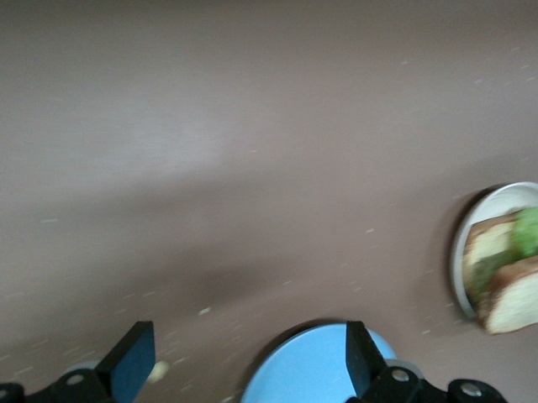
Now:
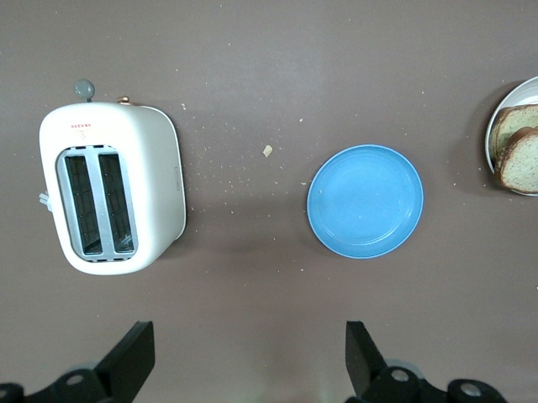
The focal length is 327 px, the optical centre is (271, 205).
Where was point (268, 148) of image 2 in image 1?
[160, 365]
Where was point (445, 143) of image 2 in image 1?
[408, 285]
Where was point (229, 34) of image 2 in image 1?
[47, 204]
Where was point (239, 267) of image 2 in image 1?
out of view
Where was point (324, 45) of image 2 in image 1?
[220, 194]
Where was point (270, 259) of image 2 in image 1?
out of view
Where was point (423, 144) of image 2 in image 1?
[381, 295]
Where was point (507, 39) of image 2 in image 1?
[452, 147]
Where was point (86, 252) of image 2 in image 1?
out of view
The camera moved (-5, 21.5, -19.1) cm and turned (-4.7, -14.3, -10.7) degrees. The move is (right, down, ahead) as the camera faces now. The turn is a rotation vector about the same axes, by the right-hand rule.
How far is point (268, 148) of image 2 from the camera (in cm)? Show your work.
In image 1: (160, 365)
Lens distortion: small
Without the rotation = (160, 365) rotated by (4.7, 14.3, 10.7) degrees = (225, 311)
Shift in y = 311 - 148 = 163 px
Pixels from centre = 311 - 205 = 106 px
Depth = (focal length * move down - pixels from centre * move ahead) / shift = (327 * 21.5 - 106 * (-19.1)) / 163 = (7030.5 - (-2024.6)) / 163 = 9055.1 / 163 = 55.6 cm
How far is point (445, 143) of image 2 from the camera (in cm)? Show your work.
In image 1: (408, 285)
Lens distortion: small
Without the rotation = (408, 285) rotated by (4.7, 14.3, 10.7) degrees = (494, 302)
Shift in y = 302 - 143 = 159 px
Pixels from centre = 302 - 205 = 97 px
Depth = (focal length * move down - pixels from centre * move ahead) / shift = (327 * 21.5 - 97 * (-19.1)) / 159 = (7030.5 - (-1852.7)) / 159 = 8883.2 / 159 = 55.9 cm
